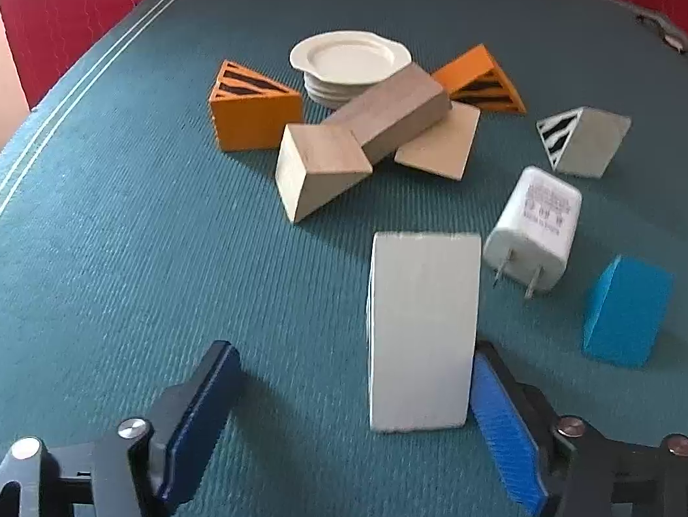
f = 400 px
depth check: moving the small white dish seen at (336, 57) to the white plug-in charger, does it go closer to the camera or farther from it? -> closer
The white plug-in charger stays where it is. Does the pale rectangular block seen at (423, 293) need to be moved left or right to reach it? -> right
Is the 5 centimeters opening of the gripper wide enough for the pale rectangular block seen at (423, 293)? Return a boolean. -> True
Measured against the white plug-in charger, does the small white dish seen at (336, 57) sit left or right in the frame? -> left
